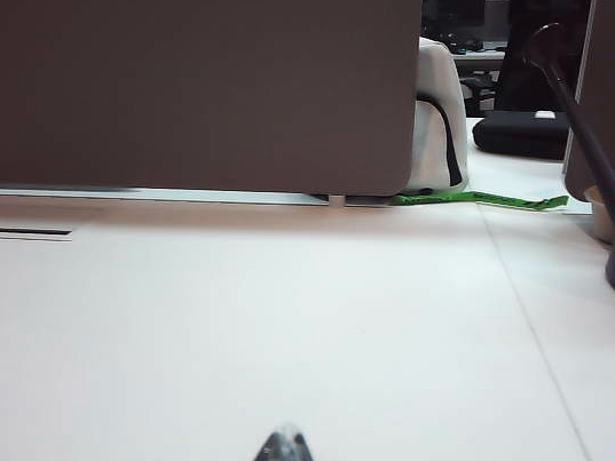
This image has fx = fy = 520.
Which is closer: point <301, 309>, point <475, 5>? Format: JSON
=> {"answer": "point <301, 309>"}
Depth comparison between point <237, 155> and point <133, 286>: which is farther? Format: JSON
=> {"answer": "point <237, 155>"}
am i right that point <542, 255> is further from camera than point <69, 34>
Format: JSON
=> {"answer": false}
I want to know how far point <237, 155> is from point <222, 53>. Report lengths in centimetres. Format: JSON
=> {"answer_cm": 13.2}
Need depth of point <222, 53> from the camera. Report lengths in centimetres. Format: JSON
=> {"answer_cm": 66.4}
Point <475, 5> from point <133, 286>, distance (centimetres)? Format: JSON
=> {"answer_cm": 455.5}
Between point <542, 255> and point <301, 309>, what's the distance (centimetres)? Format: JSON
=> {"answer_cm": 29.4}
